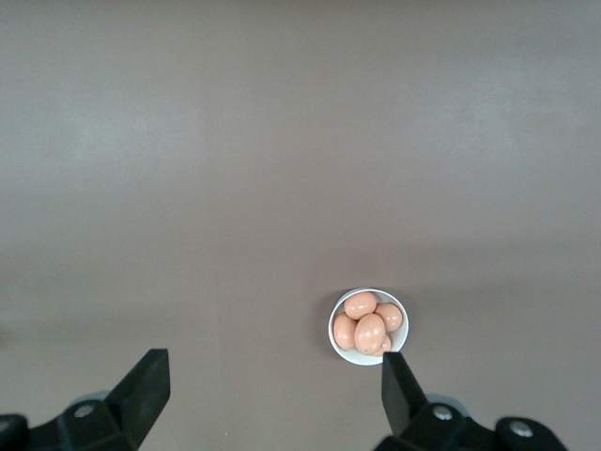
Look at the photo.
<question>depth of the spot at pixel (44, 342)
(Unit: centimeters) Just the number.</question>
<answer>57.8</answer>
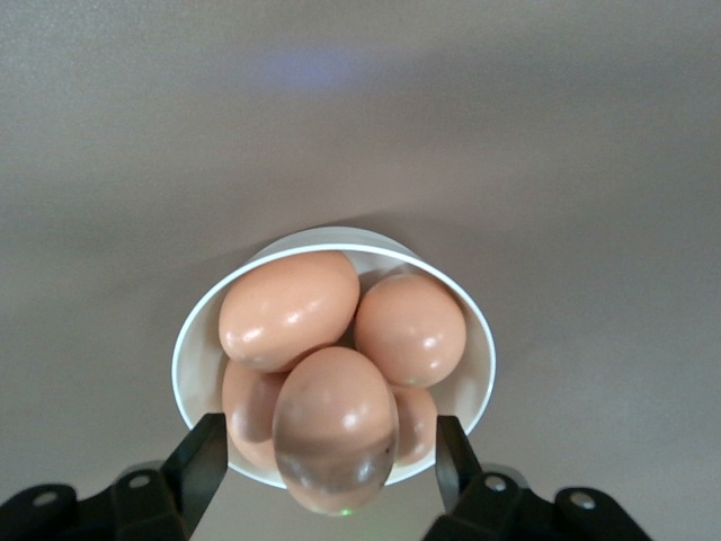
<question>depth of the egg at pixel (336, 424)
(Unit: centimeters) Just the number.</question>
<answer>13.6</answer>
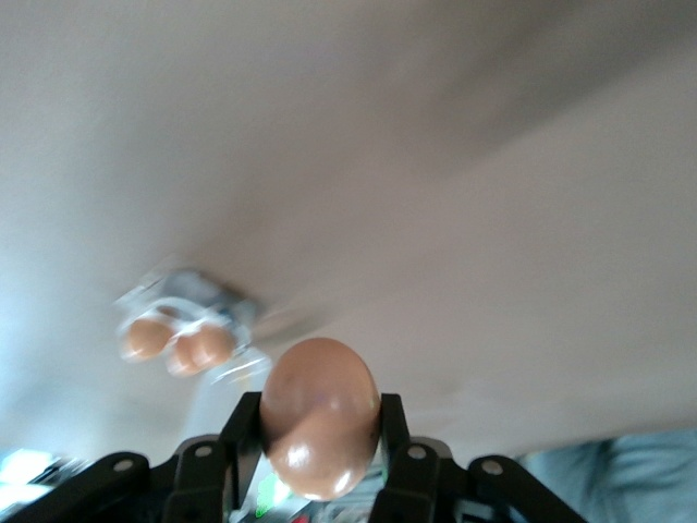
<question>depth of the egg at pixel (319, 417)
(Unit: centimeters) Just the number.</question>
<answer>13.6</answer>
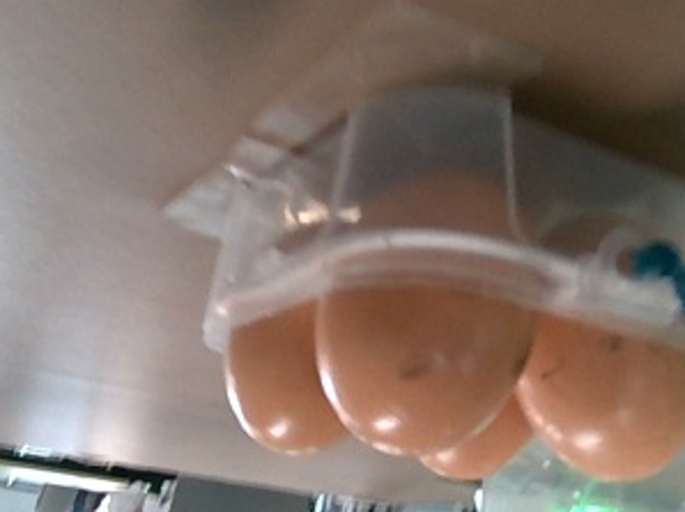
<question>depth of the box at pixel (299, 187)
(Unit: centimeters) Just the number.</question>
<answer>19.1</answer>
